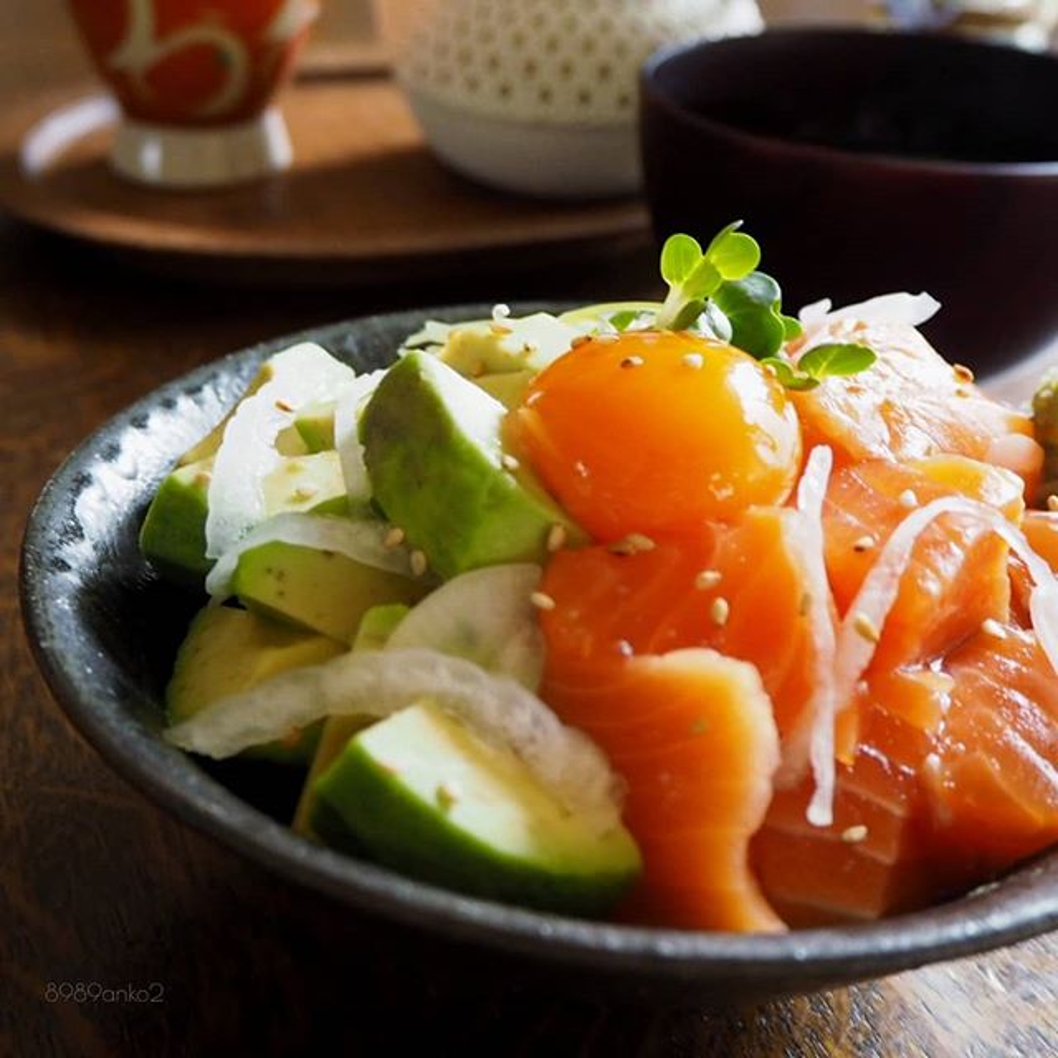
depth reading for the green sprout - 29.3 centimeters
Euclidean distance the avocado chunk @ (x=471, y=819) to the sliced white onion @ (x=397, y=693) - 2.3 centimeters
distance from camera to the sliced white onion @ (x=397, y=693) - 25.8 centimeters
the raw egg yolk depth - 26.5 centimeters
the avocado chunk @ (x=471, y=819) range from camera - 24.2 centimeters
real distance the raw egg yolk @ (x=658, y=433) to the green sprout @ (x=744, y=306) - 3.6 centimeters
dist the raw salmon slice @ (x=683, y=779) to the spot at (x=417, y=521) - 4.7 centimeters
